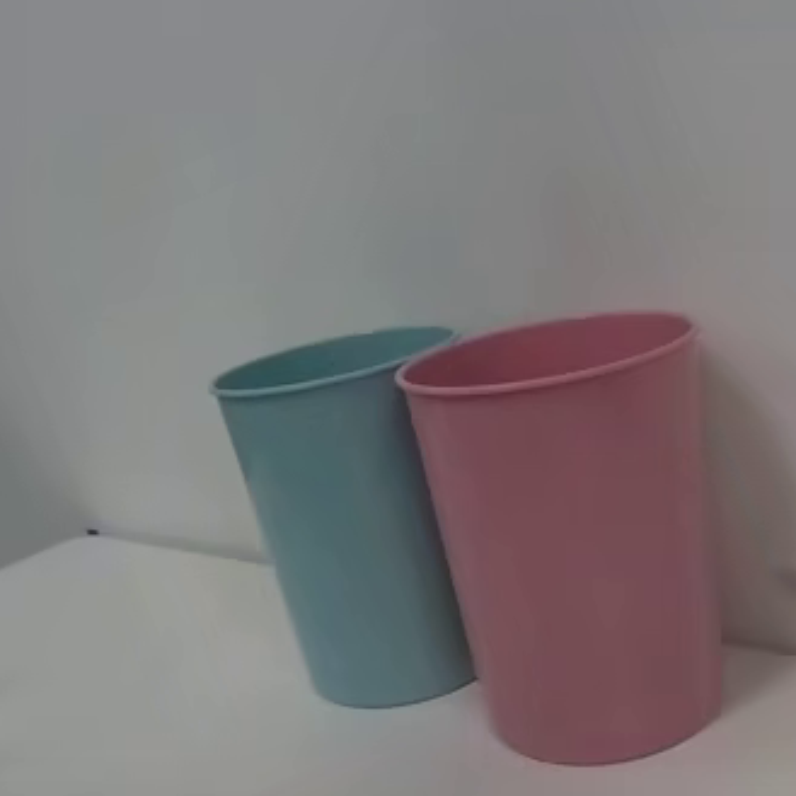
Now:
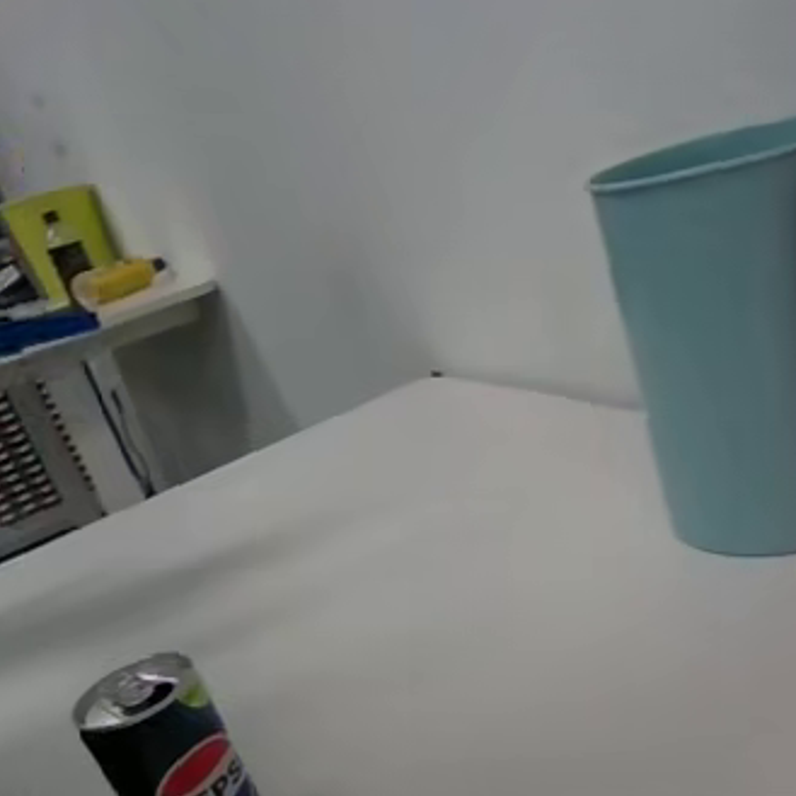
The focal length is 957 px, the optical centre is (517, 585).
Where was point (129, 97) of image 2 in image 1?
out of view
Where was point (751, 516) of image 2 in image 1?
[378, 674]
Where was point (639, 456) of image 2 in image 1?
[287, 614]
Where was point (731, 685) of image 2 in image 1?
out of view
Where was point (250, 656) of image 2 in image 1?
out of view
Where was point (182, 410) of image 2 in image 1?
out of view
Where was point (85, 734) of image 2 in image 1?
out of view
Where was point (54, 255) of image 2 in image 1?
out of view
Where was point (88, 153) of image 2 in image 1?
out of view
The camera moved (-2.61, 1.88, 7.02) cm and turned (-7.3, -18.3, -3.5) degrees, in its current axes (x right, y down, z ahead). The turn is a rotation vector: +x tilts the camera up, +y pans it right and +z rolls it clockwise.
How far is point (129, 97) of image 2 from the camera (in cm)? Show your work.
Same point in image 1: out of view, so can't triangulate
Depth: about 163.5 cm
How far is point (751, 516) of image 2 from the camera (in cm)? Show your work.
Same point in image 1: (378, 674)
Lens distortion: small
Corrected for the turn = (378, 674) rotated by (7.3, 18.3, 3.5) degrees = (685, 552)
Disparity in x = 685 - 751 = -66 px
Pixels from centre = 685 - 517 = 168 px
Depth = (focal length * move right - pixels from centre * move ahead) / disparity = (957 * (-2.61) - 168 * 7.02) / (-66) = (-2497.77 - 1179.36) / (-66) = -3677.13 / (-66) = 55.7 cm
